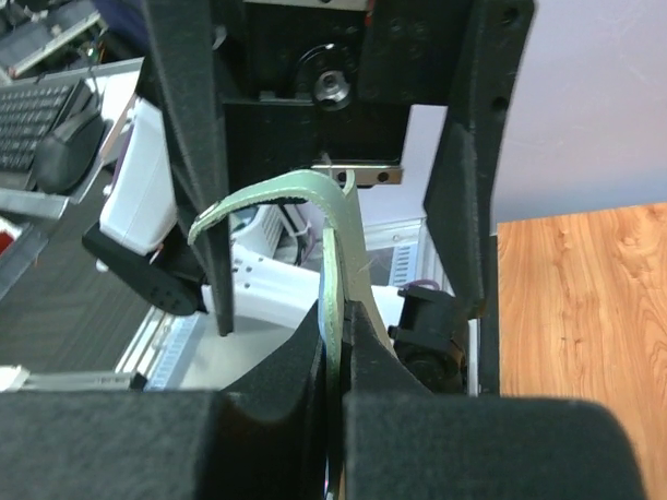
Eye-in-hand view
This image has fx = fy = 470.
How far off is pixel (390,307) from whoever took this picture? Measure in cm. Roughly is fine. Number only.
46
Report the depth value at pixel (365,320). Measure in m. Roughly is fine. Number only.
0.12
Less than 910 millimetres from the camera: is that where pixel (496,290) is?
yes
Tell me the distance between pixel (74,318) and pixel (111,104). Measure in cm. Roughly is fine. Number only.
235
